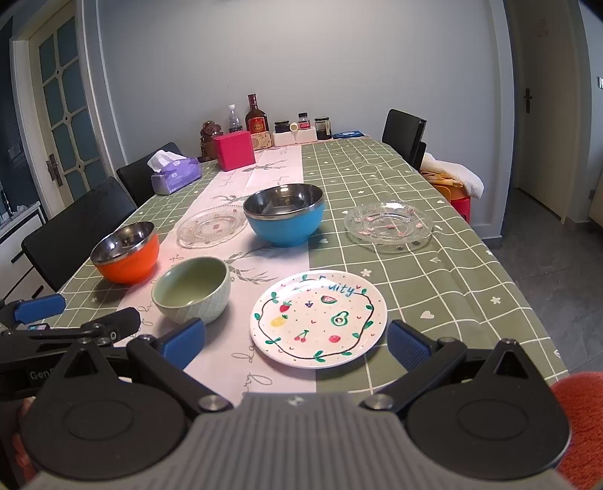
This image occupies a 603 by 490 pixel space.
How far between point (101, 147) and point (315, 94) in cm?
119.7

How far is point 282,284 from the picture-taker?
1.155ft

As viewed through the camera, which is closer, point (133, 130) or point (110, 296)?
point (110, 296)

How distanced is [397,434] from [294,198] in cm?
44.9

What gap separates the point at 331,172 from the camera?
2.459ft

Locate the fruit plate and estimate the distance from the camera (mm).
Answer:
[319, 319], 302 mm

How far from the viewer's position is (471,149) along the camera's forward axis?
4.031ft

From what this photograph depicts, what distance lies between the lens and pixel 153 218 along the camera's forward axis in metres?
0.673

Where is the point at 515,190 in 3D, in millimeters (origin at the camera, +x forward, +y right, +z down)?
(2194, 2236, -650)

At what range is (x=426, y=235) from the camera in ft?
1.368

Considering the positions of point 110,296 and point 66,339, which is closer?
point 66,339

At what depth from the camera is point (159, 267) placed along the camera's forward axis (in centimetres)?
45.6

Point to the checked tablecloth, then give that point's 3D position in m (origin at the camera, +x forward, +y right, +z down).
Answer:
(433, 271), at (0.338, 0.179, 0.024)

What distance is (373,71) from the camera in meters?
1.074

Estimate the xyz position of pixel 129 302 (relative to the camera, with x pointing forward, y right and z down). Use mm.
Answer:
(379, -259, 76)

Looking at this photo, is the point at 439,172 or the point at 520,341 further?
the point at 439,172

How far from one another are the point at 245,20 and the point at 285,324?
4.355ft

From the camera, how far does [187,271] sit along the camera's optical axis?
1.163 feet

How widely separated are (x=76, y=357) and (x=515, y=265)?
6.255 ft
